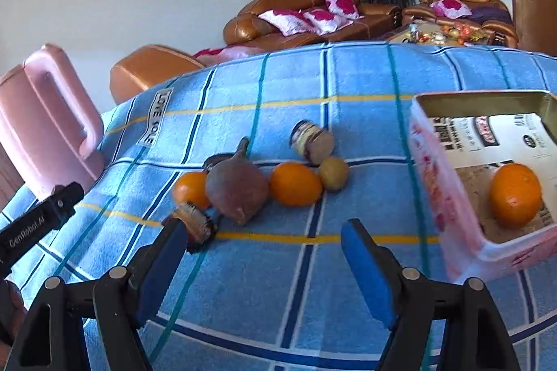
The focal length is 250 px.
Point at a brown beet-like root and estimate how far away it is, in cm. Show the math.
Position in the image: (235, 186)
Edges: (220, 161), (263, 206)
Apparent span = sqrt((263 - 220)^2 + (206 - 161)^2) = 62 px
Real span ≈ 4.5 cm
Distance from the camera = focal length * real span / apparent span = 250 * 4.5 / 62 = 18.1 cm
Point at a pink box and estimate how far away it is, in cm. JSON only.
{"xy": [456, 226], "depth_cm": 10.2}
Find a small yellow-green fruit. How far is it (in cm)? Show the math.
Position in the image: (332, 171)
Edges: (327, 190), (338, 157)
Apparent span = sqrt((338 - 327)^2 + (190 - 157)^2) = 35 px
Real span ≈ 2.6 cm
Distance from the camera = focal length * real span / apparent span = 250 * 2.6 / 35 = 18.6 cm
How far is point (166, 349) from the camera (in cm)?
11.3
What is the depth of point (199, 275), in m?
0.16
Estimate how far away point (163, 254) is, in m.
0.09
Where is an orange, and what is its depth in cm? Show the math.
Position in the image: (294, 184)
Edges: (269, 184), (321, 184)
Apparent span = 321 - 269 = 52 px
Real span ≈ 3.9 cm
Distance from the camera = focal length * real span / apparent span = 250 * 3.9 / 52 = 18.8 cm
